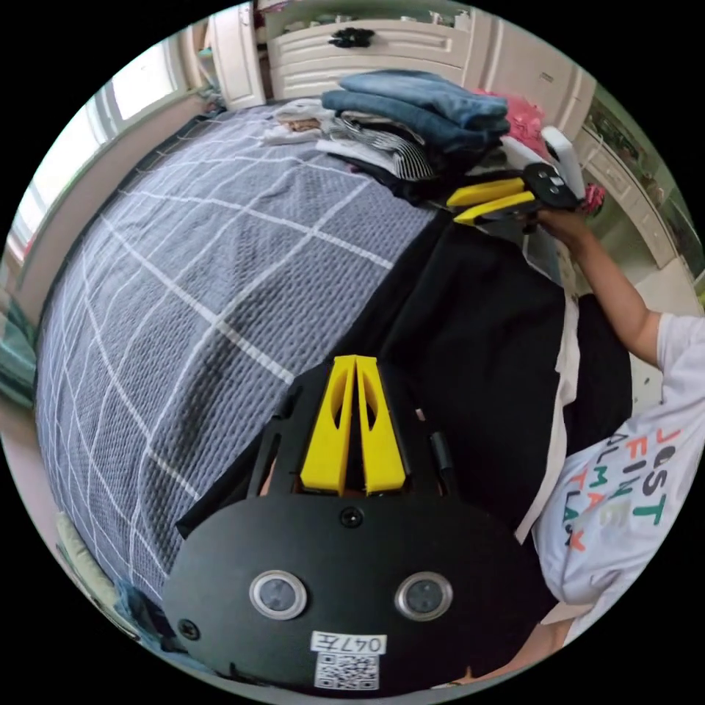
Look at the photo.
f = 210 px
Checking: how far is point 186,247 from my camera right now? Round it. -> 32 cm
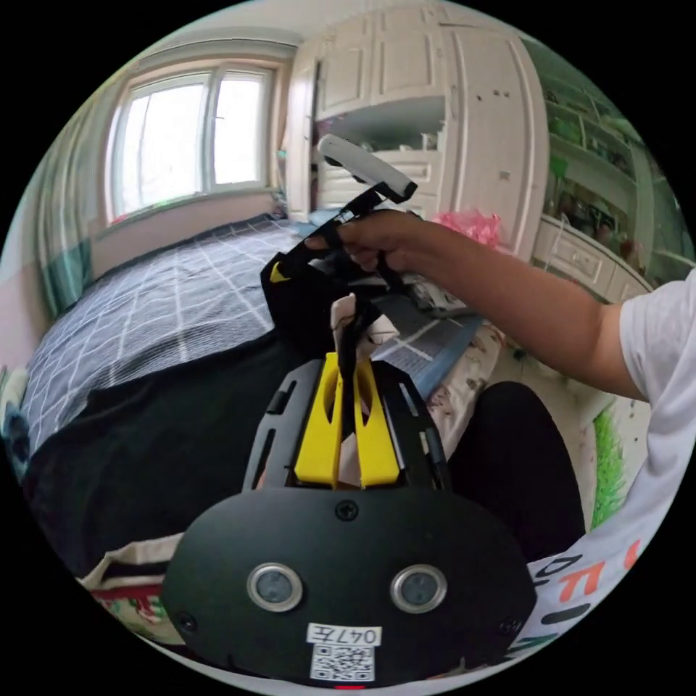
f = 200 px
Checking: how far is point 199,427 from my camera right now? Round it. -> 25 cm
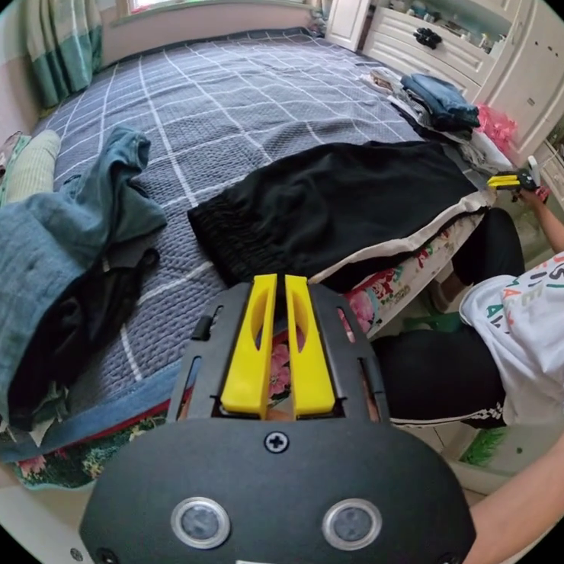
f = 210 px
Checking: how far is point 123,398 from my camera right now? Round it. -> 25 cm
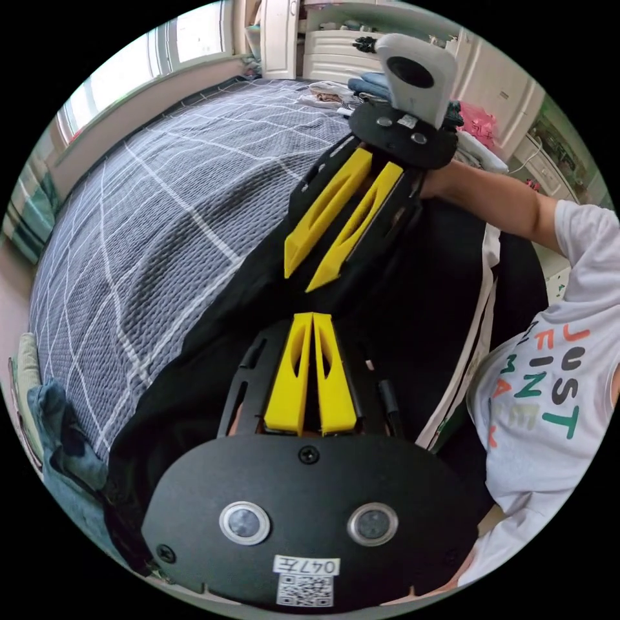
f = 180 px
Checking: how far is point 265,192 from my camera right now? Round it. -> 30 cm
